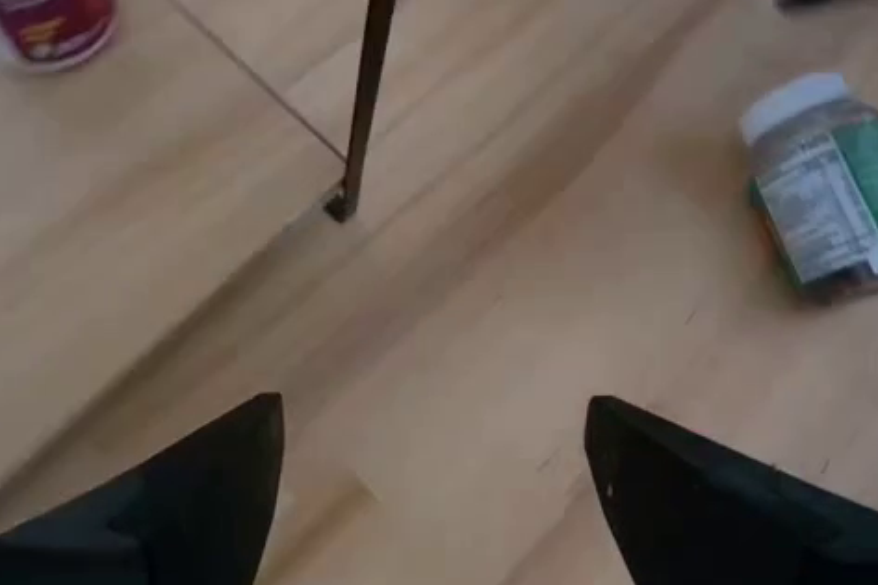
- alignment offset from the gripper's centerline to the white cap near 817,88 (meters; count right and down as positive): [0.205, -0.064]
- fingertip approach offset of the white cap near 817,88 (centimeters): 22.7
